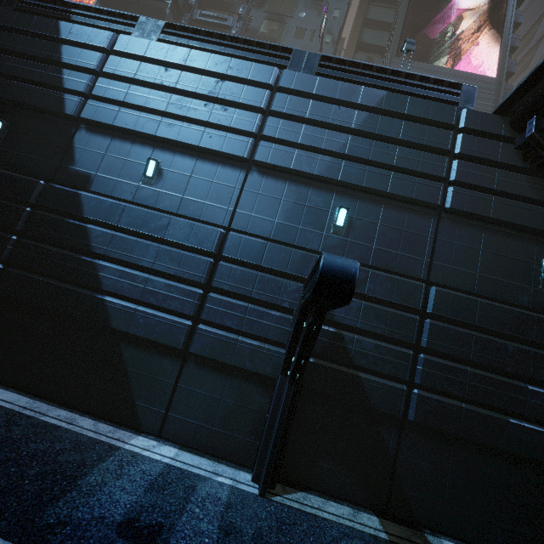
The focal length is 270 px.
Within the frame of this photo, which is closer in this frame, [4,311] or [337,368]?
[337,368]

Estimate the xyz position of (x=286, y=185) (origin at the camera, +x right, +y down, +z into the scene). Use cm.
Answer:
(44, -269, 849)

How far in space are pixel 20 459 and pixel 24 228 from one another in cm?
655

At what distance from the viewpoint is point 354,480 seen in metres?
6.82

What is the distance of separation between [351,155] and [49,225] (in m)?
9.42

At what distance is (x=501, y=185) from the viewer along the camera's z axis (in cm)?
809

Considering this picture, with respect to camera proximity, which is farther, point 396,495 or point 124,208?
point 124,208

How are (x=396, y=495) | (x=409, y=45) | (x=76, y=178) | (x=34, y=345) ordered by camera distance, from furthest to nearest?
(x=409, y=45), (x=76, y=178), (x=34, y=345), (x=396, y=495)

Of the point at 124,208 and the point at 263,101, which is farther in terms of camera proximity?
the point at 263,101

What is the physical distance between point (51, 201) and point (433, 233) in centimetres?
1162

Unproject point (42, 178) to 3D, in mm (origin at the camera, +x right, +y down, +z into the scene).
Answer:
(-7520, -3056, 8930)

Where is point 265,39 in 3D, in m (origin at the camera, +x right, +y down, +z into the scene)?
(-0.59, -21.41, 25.05)

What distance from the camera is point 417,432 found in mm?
7004

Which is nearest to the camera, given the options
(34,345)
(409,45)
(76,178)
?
(34,345)

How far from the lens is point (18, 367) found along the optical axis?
7.58m

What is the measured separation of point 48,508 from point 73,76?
1199 centimetres

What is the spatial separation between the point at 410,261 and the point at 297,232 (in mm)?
3389

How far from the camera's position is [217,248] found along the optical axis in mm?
7969

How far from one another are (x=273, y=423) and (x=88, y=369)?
5271 millimetres

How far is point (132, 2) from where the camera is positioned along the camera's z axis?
22.4 m

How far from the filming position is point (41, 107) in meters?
9.07

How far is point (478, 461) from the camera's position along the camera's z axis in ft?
22.4

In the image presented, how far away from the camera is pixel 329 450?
22.9 ft
